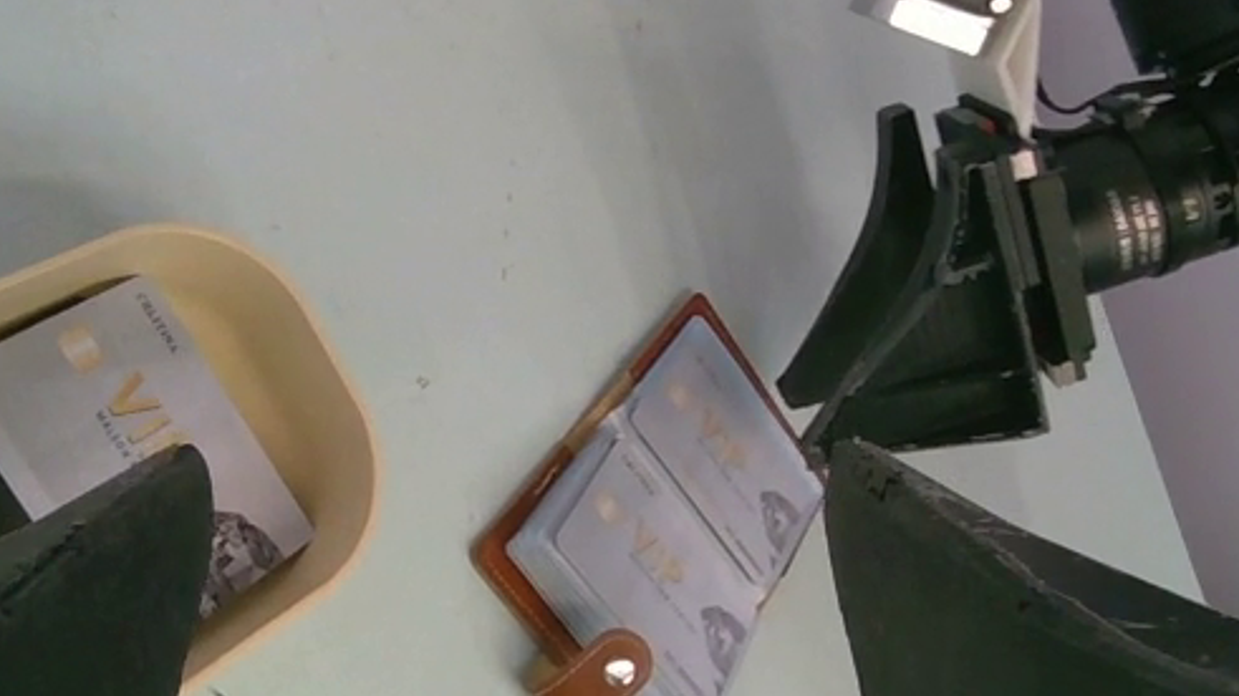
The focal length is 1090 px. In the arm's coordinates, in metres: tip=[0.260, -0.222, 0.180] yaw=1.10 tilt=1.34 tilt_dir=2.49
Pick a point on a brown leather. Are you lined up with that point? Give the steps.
Brown leather: pixel (579, 689)
Going straight down, the gripper lands at: (111, 622)
Offset right in the image ~ 0.136 m
Offset up in the image ~ -0.010 m
Image right, in the arm's axes = (cos(yaw), sin(yaw)) = (cos(1.10), sin(1.10)) = (0.454, 0.891)
Image up, in the arm's axes = (-sin(yaw), cos(yaw)) = (-0.891, 0.454)
Move = offset right * image right + offset up * image up = 0.136 * (0.454, 0.891) + (-0.010) * (-0.891, 0.454) = (0.071, 0.117) m
New position = tip + move = (0.260, -0.222) + (0.071, 0.117) = (0.331, -0.105) m
Length of the move = sqrt(0.071**2 + 0.117**2) = 0.137 m
Lined up (within 0.02 m)? 0.137 >= 0.02, so no
